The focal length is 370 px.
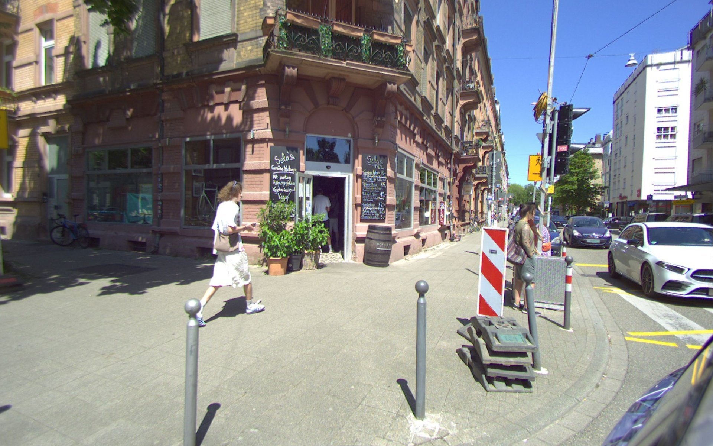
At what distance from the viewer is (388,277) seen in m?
7.64

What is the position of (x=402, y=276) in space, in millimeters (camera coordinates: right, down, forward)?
(1064, 1164, 7737)

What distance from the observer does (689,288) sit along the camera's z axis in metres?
6.25

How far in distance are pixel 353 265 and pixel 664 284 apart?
5.90m

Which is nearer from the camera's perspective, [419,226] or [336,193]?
[336,193]

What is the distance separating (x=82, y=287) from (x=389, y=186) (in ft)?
28.1

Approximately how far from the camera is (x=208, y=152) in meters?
11.5

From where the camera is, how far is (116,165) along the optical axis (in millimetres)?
10615

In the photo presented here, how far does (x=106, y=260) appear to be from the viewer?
894 centimetres

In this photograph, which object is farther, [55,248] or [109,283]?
[55,248]

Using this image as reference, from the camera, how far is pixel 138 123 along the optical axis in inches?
404

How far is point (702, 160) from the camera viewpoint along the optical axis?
2806cm

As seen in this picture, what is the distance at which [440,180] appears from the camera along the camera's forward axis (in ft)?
60.0

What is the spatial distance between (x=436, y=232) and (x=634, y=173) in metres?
42.6

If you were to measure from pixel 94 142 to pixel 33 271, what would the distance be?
15.9ft

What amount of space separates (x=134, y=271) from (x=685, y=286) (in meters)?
10.2

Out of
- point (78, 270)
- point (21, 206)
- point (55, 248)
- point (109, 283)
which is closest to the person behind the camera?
point (109, 283)

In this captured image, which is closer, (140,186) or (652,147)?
(140,186)

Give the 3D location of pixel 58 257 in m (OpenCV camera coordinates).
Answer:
(-7.60, 0.95, 9.55)

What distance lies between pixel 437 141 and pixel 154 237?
39.0 ft

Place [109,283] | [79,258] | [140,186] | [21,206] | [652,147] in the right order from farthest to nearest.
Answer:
[652,147] → [21,206] → [140,186] → [79,258] → [109,283]

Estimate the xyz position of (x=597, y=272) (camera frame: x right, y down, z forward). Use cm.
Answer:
(679, 142, 1018)

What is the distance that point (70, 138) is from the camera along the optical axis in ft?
38.0
